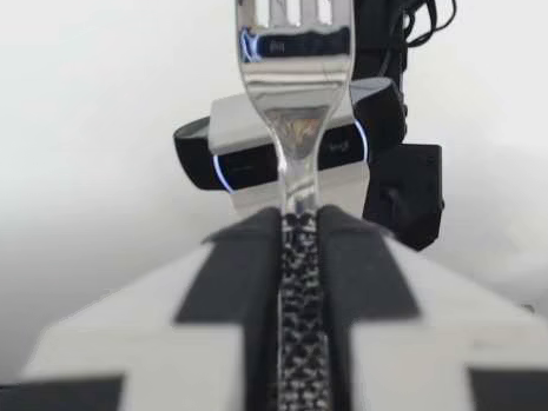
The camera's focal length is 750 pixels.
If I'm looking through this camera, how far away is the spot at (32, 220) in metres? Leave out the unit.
0.856
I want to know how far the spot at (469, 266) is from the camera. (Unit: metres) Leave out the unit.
0.850
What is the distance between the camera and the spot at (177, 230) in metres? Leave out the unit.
0.864
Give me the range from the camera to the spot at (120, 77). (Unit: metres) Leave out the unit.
0.822
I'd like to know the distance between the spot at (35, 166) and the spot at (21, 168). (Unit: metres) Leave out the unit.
0.016
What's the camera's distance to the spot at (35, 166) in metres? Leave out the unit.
0.842
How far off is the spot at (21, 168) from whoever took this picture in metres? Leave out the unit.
0.842
